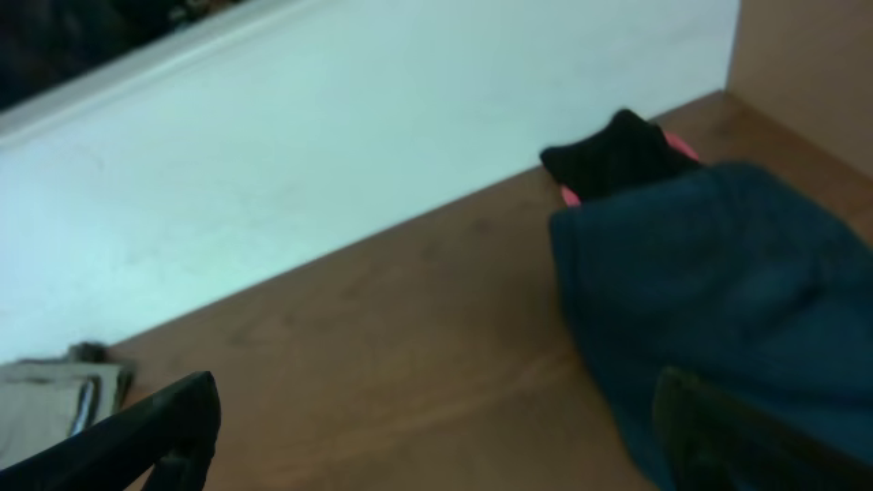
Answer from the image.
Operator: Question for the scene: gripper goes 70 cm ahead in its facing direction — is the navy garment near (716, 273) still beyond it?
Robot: No.
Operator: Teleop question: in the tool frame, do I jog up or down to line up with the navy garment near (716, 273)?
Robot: Go down.
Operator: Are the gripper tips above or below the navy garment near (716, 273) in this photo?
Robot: In the photo, the gripper tips are below the navy garment near (716, 273).
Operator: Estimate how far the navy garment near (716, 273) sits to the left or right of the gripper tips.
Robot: Approximately 27.8 cm right.
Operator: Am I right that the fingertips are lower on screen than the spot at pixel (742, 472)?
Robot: No.
